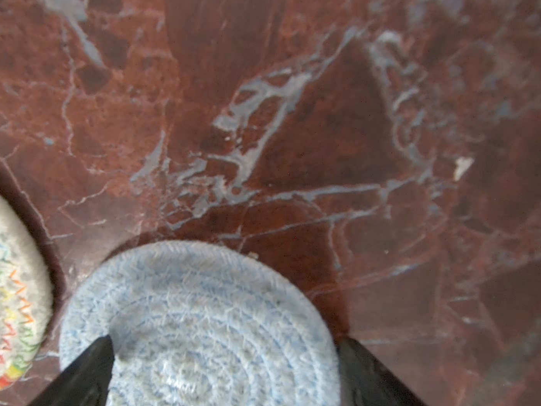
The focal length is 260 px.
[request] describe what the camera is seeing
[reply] A light blue coiled-fabric coaster sits between dark gripper fingers on a reddish-brown marbled surface with pale veins, with part of a cream multicolored one at the left edge.
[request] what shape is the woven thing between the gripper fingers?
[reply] It looks round, with its bottom cut off by the edge of the photo.
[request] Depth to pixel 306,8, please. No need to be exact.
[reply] 3 in
